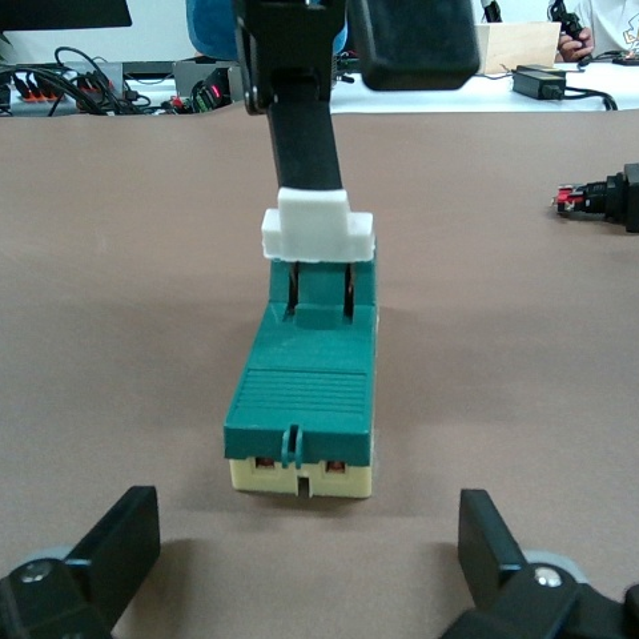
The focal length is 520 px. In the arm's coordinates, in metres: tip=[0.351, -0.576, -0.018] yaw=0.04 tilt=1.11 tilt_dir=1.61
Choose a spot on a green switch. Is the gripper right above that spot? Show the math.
Green switch: pixel (301, 400)
Going straight down, the gripper lands at: (307, 520)
Offset right in the picture ~ 0.000 m
Offset up in the picture ~ 0.015 m
Picture right, in the arm's axes = (cos(yaw), sin(yaw)) = (cos(0.04), sin(0.04)) = (0.999, 0.040)
Picture up, in the arm's axes = (-sin(yaw), cos(yaw)) = (-0.040, 0.999)
Move = offset right * picture right + offset up * picture up = 0.000 * (0.999, 0.040) + 0.015 * (-0.040, 0.999) = (-0.001, 0.015) m
New position = tip + move = (0.351, -0.576) + (-0.001, 0.015) = (0.350, -0.561) m
Length of the move = sqrt((-0.001)**2 + 0.015**2) = 0.015 m
Lined up (within 0.02 m)? 0.015 < 0.02, so yes
